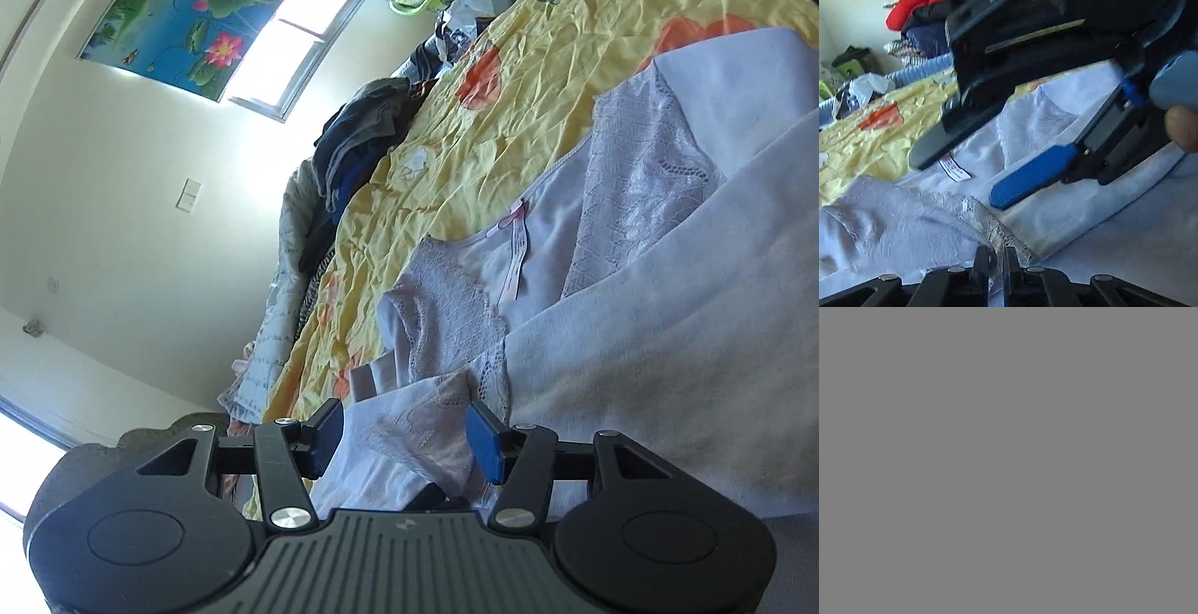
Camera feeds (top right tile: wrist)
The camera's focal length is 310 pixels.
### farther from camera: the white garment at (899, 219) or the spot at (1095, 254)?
The white garment at (899, 219)

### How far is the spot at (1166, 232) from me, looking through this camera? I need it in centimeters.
Roughly 16 cm

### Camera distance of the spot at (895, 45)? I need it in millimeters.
Roughly 1474 mm

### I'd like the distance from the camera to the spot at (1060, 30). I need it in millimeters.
Roughly 103 mm

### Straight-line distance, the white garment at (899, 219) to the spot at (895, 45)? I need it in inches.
Roughly 58 in

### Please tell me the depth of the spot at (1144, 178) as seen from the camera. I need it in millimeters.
Roughly 190 mm

